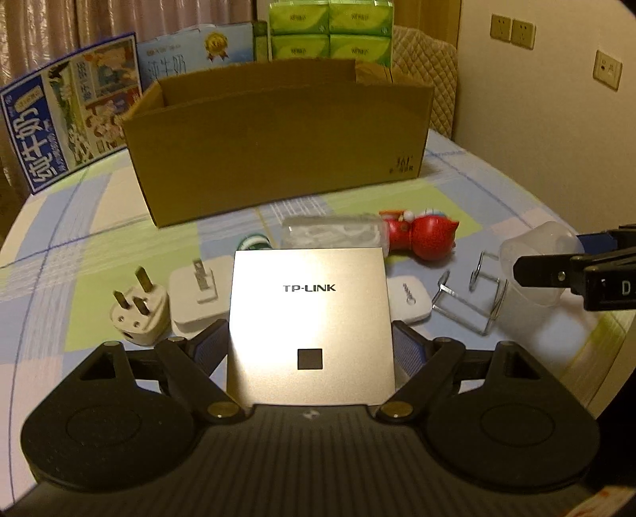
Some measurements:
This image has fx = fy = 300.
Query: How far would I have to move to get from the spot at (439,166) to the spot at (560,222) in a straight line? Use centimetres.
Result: About 20.4 cm.
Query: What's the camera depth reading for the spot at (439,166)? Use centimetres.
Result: About 40.0 cm.
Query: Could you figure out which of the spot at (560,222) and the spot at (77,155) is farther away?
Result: The spot at (77,155).
